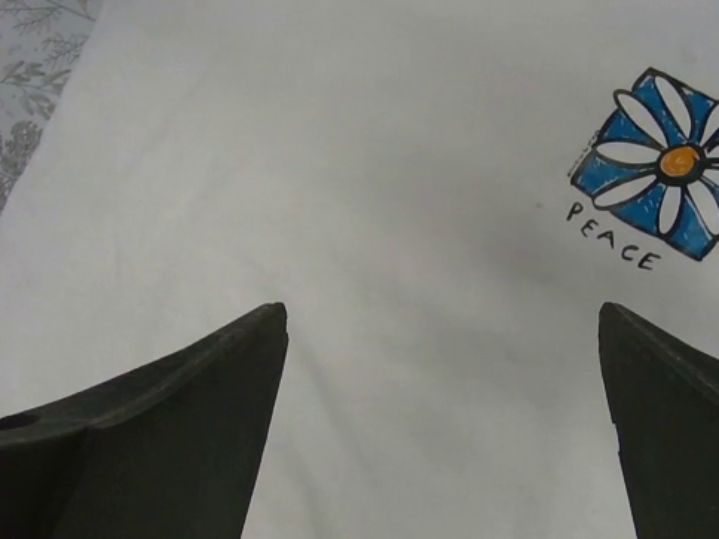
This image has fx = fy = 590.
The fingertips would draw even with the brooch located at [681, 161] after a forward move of 12.6 centimetres.
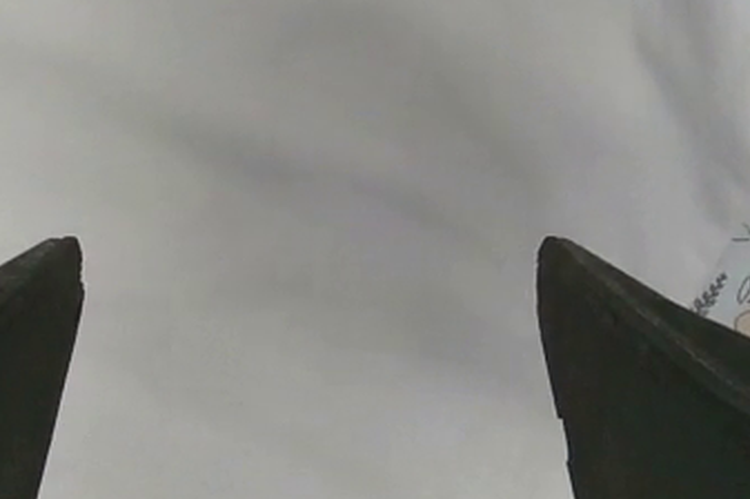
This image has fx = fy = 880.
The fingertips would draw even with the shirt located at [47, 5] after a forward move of 10.6 centimetres.
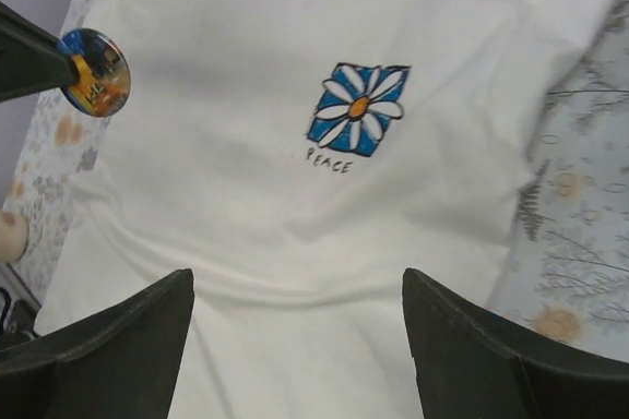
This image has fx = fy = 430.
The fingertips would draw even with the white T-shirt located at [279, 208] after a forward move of 16.0 centimetres.
